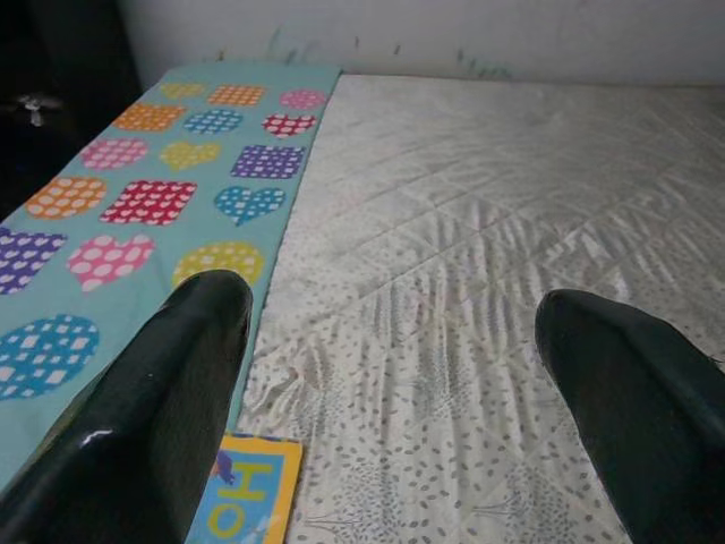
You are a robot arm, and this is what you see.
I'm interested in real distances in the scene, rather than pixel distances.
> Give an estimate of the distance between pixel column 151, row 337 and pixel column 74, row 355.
23.3 inches
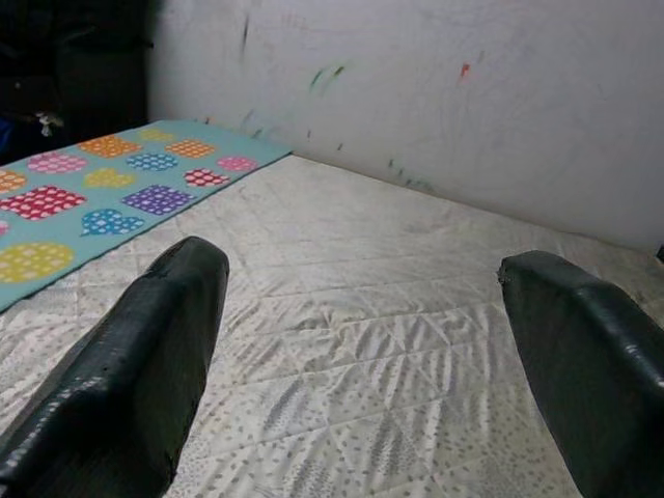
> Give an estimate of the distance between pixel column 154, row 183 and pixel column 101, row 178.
5.0 inches
